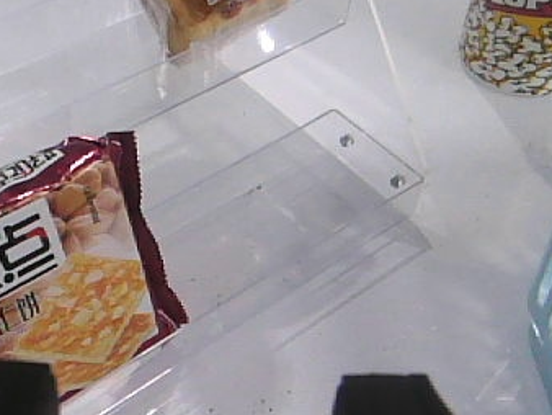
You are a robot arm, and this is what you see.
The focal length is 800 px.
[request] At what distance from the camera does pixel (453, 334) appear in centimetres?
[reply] around 44.9 cm
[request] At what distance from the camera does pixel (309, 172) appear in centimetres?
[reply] around 52.4 cm
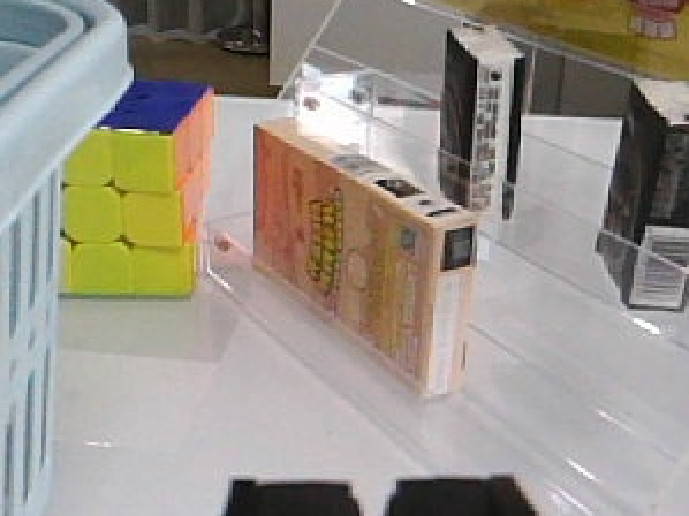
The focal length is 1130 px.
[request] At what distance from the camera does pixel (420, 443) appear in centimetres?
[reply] around 46.9 cm
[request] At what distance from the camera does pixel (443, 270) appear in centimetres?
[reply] around 46.6 cm
